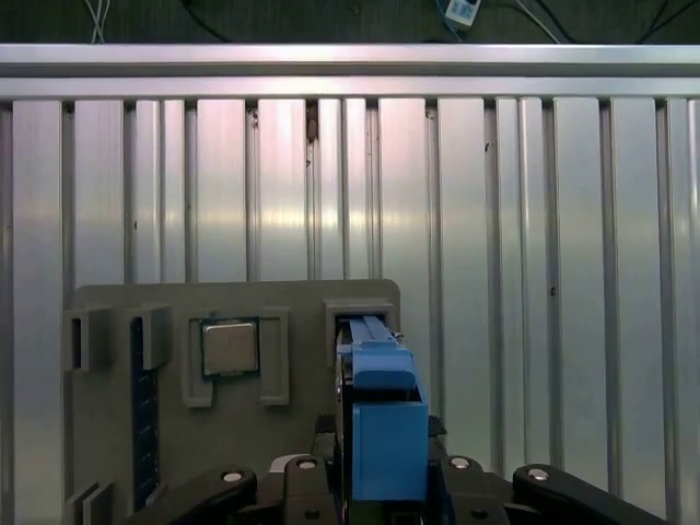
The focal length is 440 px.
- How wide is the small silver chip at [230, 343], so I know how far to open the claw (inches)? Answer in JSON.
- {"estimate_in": 1.2}
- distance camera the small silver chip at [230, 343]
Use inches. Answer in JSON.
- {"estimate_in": 10.4}
